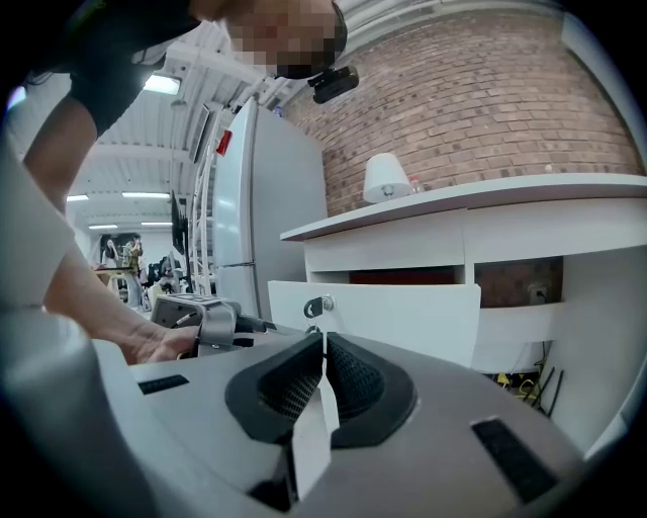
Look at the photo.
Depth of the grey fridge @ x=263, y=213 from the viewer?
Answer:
0.574 meters
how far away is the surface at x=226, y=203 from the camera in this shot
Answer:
0.596 meters
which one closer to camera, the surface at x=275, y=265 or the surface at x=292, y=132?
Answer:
the surface at x=275, y=265
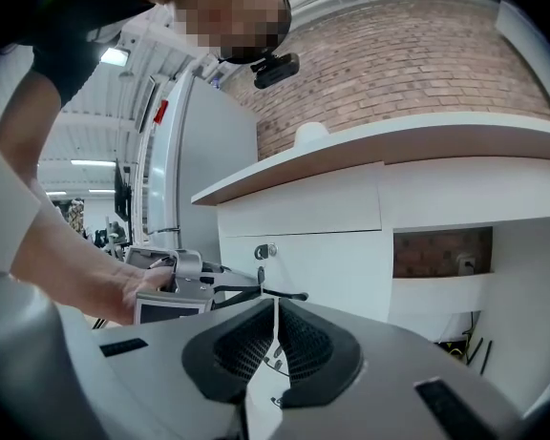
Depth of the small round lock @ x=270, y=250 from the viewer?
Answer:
0.231 meters
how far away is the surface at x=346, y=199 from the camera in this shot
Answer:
0.161 meters
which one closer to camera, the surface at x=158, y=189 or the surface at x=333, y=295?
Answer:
the surface at x=333, y=295
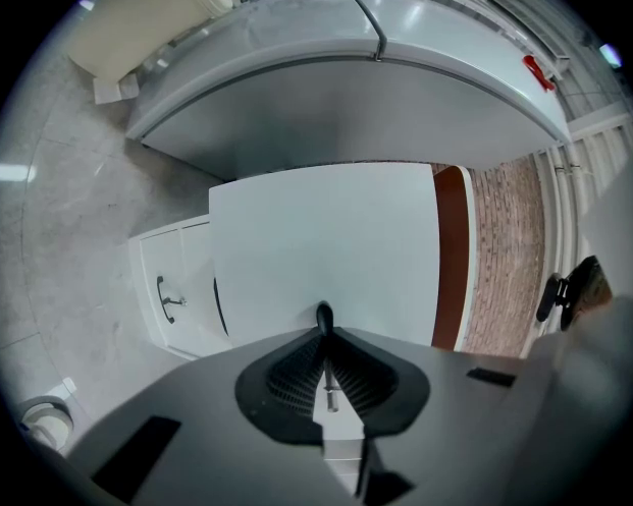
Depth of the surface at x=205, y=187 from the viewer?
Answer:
0.601 meters
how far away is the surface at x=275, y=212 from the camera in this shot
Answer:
0.111 meters
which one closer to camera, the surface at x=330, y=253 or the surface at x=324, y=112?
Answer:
the surface at x=330, y=253
